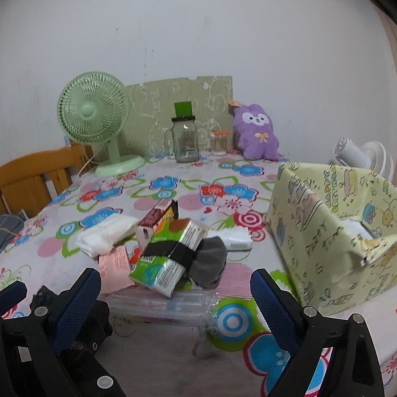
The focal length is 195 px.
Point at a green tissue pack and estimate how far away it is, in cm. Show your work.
Location: (167, 253)
Edge pixels: (149, 288), (189, 218)
Span in the image = √((189 − 149)² + (288 − 218)²) = 81 px
Real span ≈ 7.2 cm
Depth = focal length × real span / span in the image = 195 × 7.2 / 81 = 17.3 cm
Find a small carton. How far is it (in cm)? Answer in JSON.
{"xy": [156, 221], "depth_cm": 22.4}
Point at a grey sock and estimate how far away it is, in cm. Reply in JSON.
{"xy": [207, 256], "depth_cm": 18.7}
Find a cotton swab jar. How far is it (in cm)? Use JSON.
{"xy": [220, 142], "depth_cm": 59.2}
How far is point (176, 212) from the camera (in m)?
0.271
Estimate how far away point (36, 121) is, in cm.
63.0
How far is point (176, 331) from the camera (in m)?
0.154
